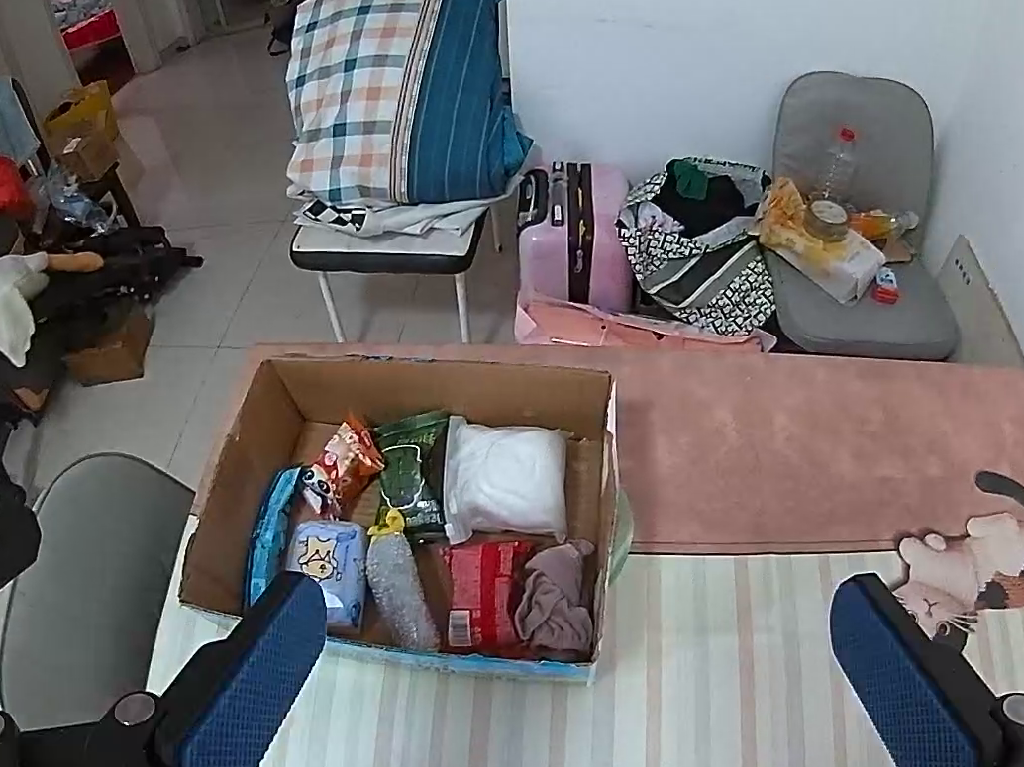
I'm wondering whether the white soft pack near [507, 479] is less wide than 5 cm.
Nope.
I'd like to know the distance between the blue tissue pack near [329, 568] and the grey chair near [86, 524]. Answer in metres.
0.273 m.
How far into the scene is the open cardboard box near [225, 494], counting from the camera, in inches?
18.7 in.
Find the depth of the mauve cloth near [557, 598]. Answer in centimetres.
46.0 cm.
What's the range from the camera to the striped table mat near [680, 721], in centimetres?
45.8 cm.
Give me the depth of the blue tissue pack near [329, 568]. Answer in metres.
0.493 m.
